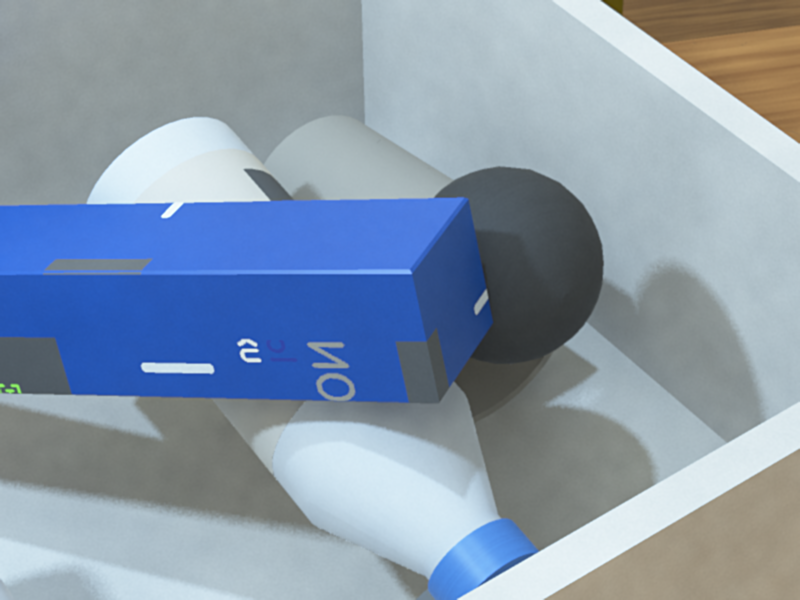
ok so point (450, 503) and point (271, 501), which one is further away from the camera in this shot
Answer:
point (271, 501)
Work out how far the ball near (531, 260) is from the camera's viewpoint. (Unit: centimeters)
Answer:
about 61.7 centimeters
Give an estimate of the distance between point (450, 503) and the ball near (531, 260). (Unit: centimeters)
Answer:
about 7.1 centimeters
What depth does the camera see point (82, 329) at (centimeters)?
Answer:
about 61.6 centimeters
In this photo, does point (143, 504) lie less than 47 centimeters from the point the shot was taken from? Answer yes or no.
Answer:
no
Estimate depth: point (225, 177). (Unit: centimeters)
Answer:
about 65.4 centimeters
